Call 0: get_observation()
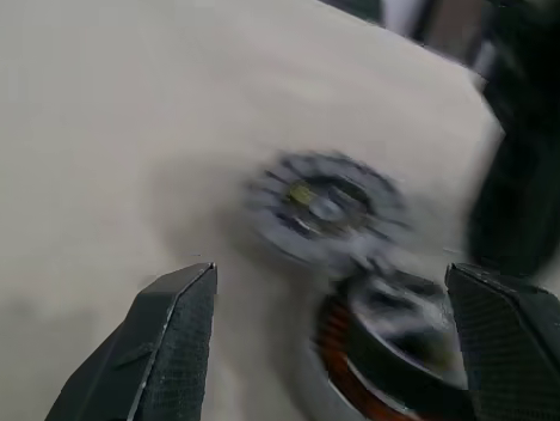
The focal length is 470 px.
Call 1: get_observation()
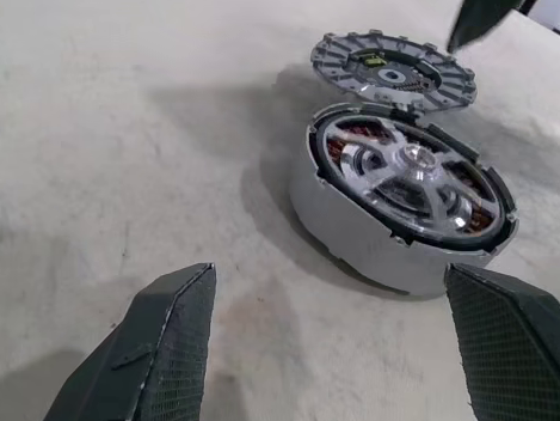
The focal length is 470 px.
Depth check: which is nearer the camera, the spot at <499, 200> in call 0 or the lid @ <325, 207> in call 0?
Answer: The spot at <499, 200> in call 0.
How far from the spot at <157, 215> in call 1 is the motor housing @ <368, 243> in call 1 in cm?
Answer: 6.6 cm.
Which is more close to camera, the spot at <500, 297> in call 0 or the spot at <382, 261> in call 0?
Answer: The spot at <500, 297> in call 0.
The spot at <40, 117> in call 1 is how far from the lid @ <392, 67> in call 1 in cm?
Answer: 15.2 cm.
